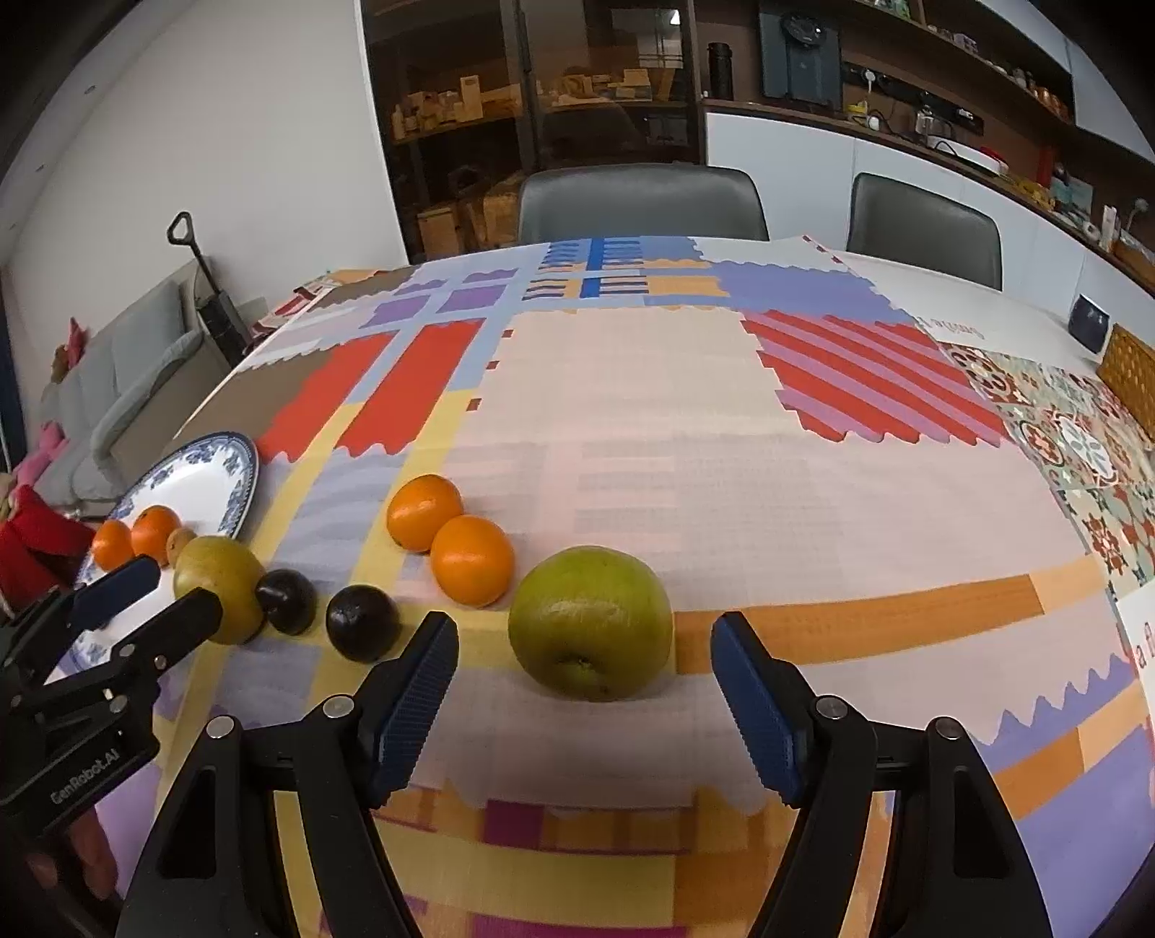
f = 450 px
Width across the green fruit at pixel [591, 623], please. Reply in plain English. The width of the green fruit at pixel [591, 623] is 4.6 cm.
